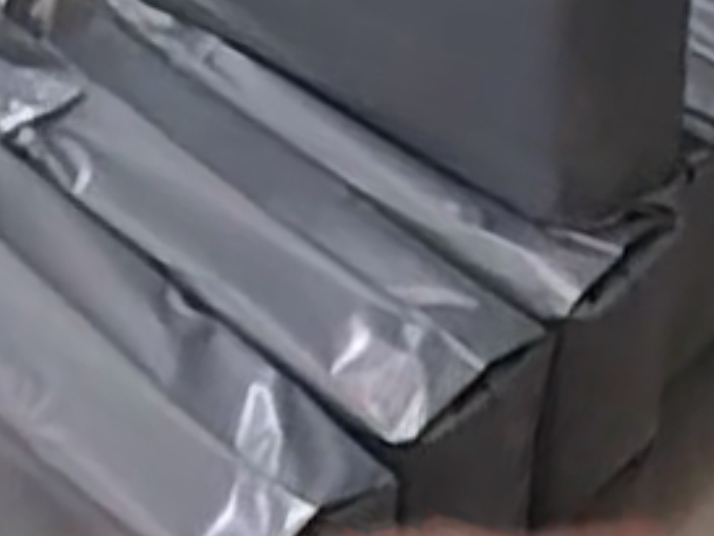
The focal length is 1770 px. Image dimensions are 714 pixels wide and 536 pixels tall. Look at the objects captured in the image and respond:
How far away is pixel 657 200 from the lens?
79.1 centimetres

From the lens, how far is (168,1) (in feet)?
2.861

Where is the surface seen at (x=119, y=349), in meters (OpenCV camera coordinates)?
(-0.098, 0.033, 0.745)

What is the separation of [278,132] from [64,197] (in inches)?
4.06

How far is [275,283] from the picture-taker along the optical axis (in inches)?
30.16

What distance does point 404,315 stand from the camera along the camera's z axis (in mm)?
744

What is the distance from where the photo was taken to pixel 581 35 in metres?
0.721

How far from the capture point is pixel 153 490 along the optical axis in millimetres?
701

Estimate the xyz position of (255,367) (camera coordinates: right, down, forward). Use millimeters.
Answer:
(-42, 41, 743)

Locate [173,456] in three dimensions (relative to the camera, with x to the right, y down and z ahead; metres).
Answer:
(-0.072, 0.074, 0.712)

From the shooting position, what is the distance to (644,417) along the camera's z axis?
2.861ft

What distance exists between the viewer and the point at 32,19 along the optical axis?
84.3 centimetres

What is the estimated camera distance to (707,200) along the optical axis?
0.816 metres
